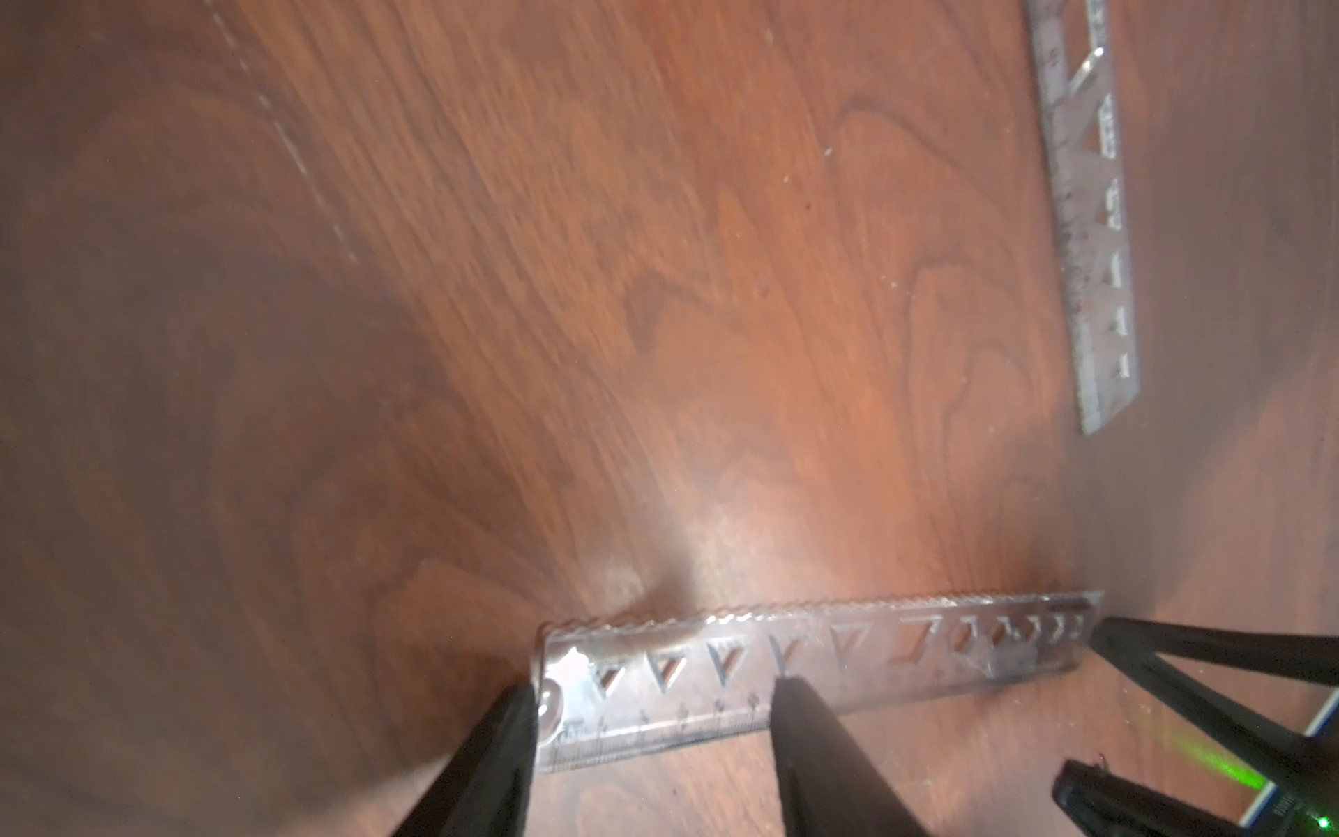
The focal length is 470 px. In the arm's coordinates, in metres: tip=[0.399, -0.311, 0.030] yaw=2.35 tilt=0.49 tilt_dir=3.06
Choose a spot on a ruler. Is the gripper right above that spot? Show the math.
Ruler: at (648, 687)
Going straight down, the gripper lands at: (643, 655)
Gap right in the image ≈ 0.001 m
Gap up in the image ≈ -0.008 m
Image right, in the arm's axes = (cos(yaw), sin(yaw)) = (cos(2.35), sin(2.35)) = (-0.703, 0.711)
Image up, in the arm's axes = (-sin(yaw), cos(yaw)) = (-0.711, -0.703)
Move = gap right · image right + gap up · image up = 0.001 · (-0.703, 0.711) + (-0.008) · (-0.711, -0.703) = (0.005, 0.006) m
Goal = tip + move = (0.399, -0.311) + (0.005, 0.006) = (0.404, -0.305) m
Distance to move = √(0.005² + 0.006²) = 0.008 m
Lined up (within 0.02 m)? 0.008 < 0.02, so yes
